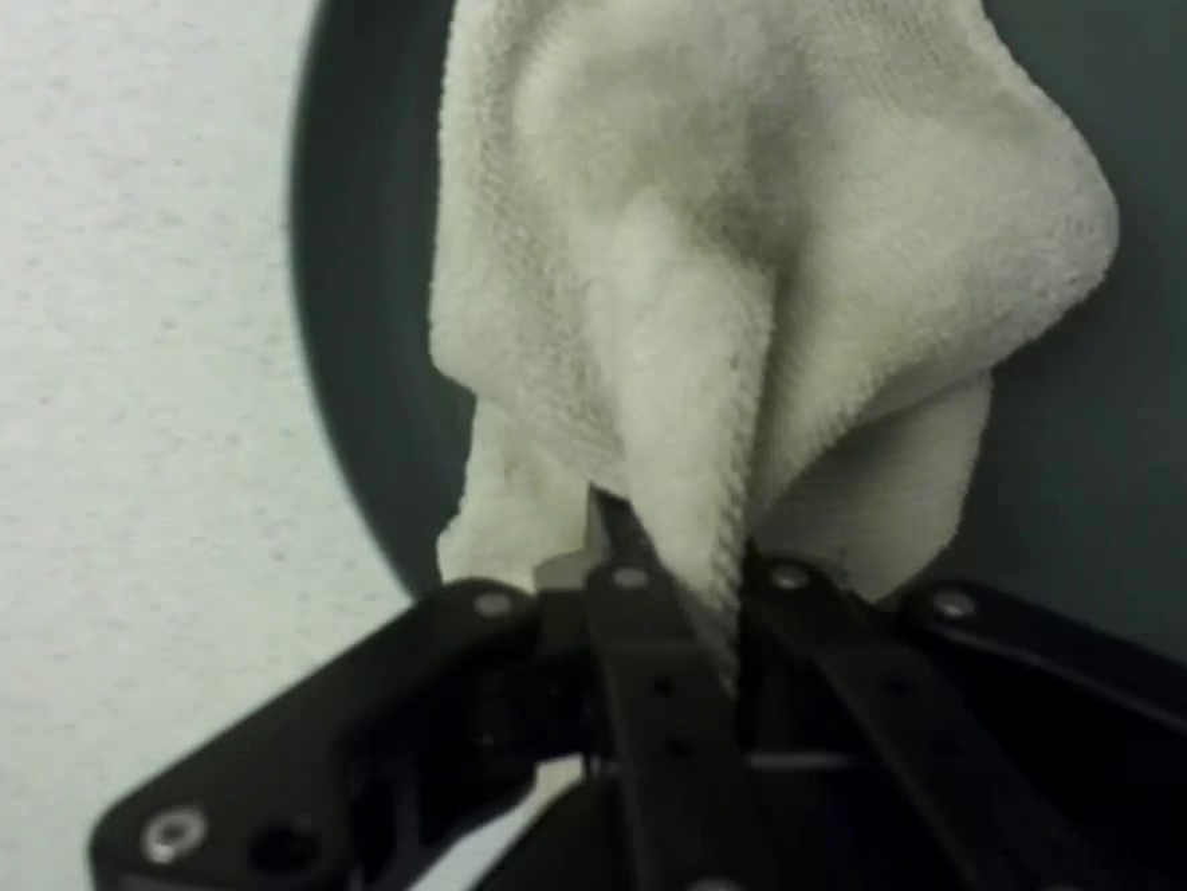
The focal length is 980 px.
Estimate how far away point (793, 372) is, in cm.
14.3
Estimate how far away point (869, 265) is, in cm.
14.8
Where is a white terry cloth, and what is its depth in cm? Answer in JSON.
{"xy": [779, 211], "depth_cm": 15.2}
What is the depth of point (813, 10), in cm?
16.6
